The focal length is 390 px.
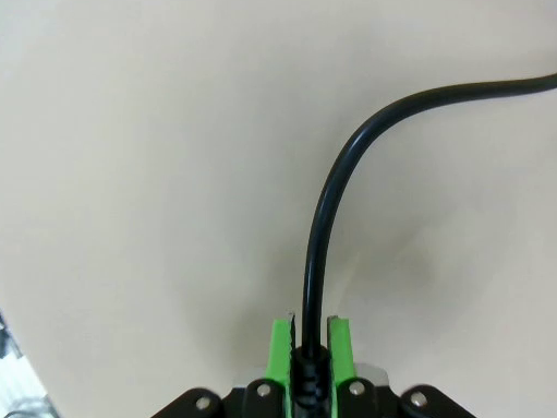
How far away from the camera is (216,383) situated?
0.210 meters

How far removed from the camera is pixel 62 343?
0.218 meters

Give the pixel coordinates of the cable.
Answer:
(323, 205)

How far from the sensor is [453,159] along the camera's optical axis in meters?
0.177

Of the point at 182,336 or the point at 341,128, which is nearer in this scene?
the point at 341,128

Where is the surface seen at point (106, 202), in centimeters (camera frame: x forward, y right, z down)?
(19.9, -9.3, -0.5)

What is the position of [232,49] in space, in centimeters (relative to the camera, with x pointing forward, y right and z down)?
(18.0, -2.3, -7.7)

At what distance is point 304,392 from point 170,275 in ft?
0.355

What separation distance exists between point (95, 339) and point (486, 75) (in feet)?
0.861

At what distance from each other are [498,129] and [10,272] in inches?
11.71

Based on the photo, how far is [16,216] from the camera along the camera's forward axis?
20.7 cm

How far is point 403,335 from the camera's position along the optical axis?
194 mm

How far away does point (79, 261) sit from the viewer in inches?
8.14

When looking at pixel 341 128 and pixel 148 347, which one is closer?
pixel 341 128

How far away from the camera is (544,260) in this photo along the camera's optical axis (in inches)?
7.06

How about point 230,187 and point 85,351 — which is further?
point 85,351

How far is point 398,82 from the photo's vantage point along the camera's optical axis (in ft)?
0.572
